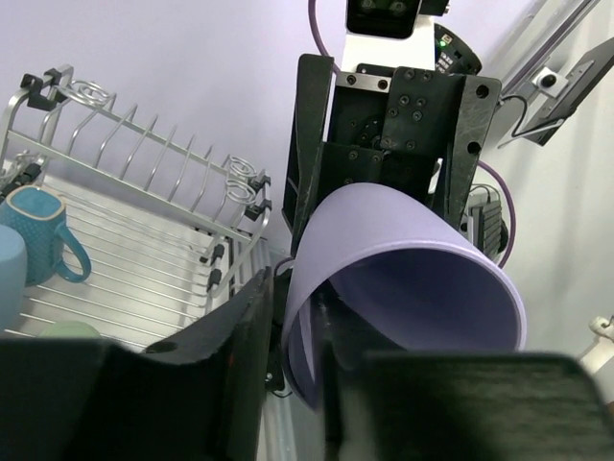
Please estimate the fingertips' distance from the light blue cup at (31, 210). A rough figure will do. 39 centimeters
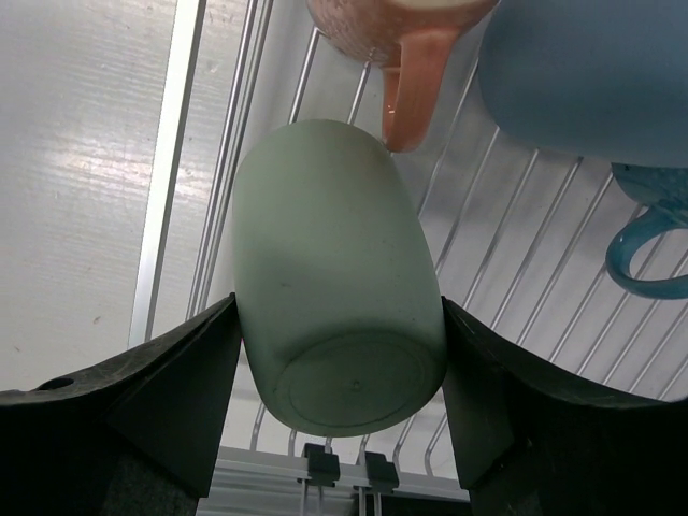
Please estimate the fingertips' distance from the pale green cup at (338, 290). A rough figure will do. 4 centimeters
